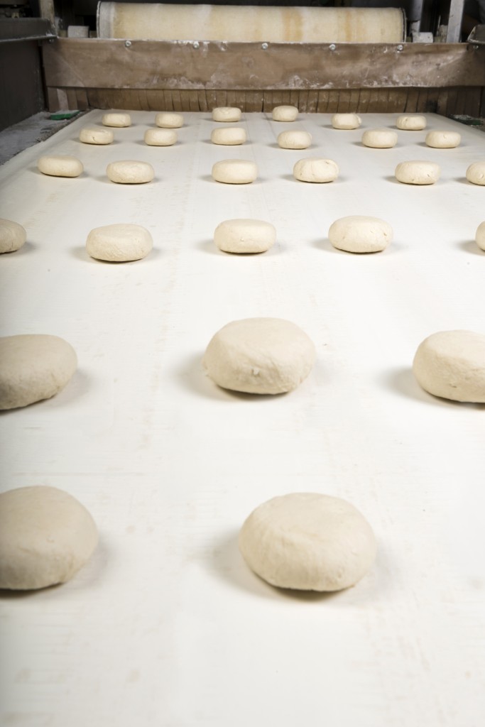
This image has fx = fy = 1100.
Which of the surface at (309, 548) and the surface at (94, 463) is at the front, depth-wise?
the surface at (309, 548)
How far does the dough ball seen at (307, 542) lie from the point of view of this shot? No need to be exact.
approx. 35 in
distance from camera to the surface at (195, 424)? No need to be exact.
approx. 44 in
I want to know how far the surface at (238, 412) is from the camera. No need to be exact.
approx. 45 in
